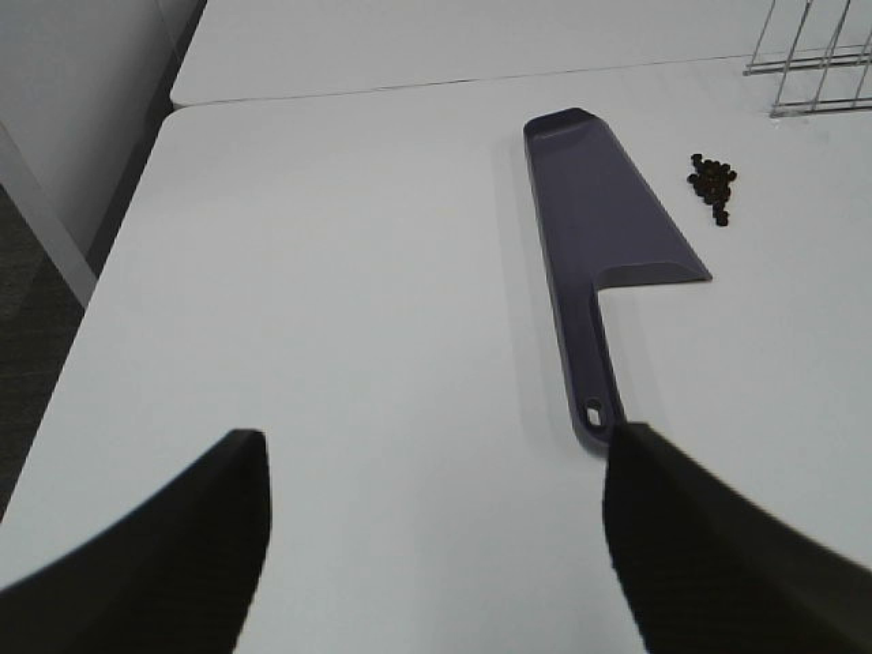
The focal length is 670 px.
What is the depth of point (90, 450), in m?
0.416
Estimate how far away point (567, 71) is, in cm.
66.0
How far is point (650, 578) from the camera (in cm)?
10.1
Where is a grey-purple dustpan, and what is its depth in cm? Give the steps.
Pixel: (596, 251)
Endpoints: (550, 289), (701, 262)
Apparent span = sqrt((701 - 550)^2 + (289 - 262)^2) = 153 px
Real span: about 11.2 cm
Distance = focal length * real span / apparent span = 670 * 11.2 / 153 = 49.0 cm
